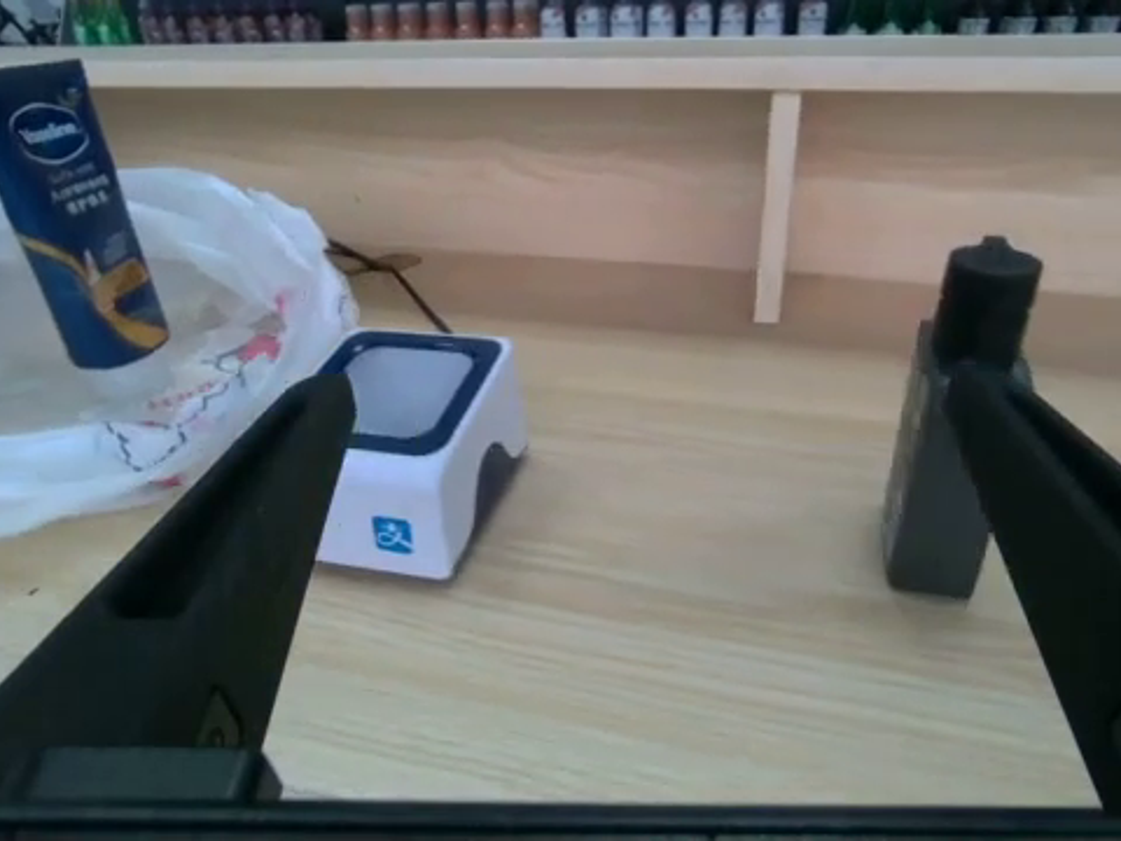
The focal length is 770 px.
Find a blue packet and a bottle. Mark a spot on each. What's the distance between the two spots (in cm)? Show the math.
Blue packet: at (29, 115), depth ≈ 40.6 cm
Bottle: at (937, 529), depth ≈ 29.6 cm
Difference across the image ≈ 48.0 cm
Depth difference = 40.6 - 29.6 = 11.0 cm
Distance = √(difference across the image² + depth difference²) = √(48.0² + 11.0²) = 49.2 cm
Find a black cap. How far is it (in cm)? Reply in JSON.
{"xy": [989, 290], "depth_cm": 25.7}
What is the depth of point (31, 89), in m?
0.407
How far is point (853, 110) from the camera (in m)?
0.520
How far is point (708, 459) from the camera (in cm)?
40.2
